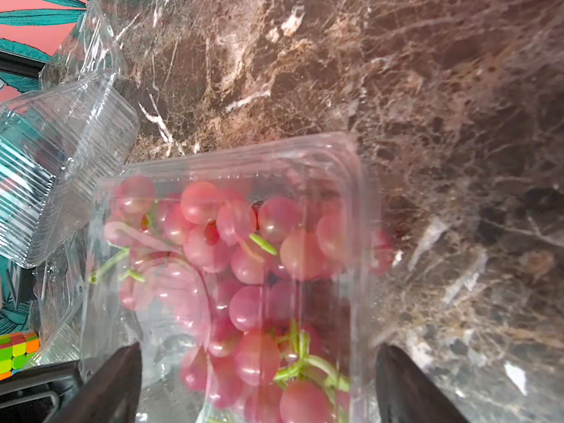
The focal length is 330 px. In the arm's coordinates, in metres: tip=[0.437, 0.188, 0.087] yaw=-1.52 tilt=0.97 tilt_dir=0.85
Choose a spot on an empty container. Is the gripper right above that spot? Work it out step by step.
Empty container: at (45, 179)
Spot straight below the gripper: (374, 317)
Gap right in the picture ≈ -0.210 m
Gap up in the picture ≈ 0.068 m
Picture right, in the arm's axes = (cos(yaw), sin(yaw)) = (cos(-1.52), sin(-1.52)) = (0.051, -0.999)
Picture up, in the arm's axes = (-sin(yaw), cos(yaw)) = (0.999, 0.051)
Move = gap right × picture right + gap up × picture up = -0.210 × (0.051, -0.999) + 0.068 × (0.999, 0.051) = (0.057, 0.213) m
New position = tip + move = (0.437, 0.188) + (0.057, 0.213) = (0.494, 0.401) m
Length of the move = √(0.057² + 0.213²) = 0.220 m
Lined up (within 0.02 m)? 0.220 ≥ 0.02, so no
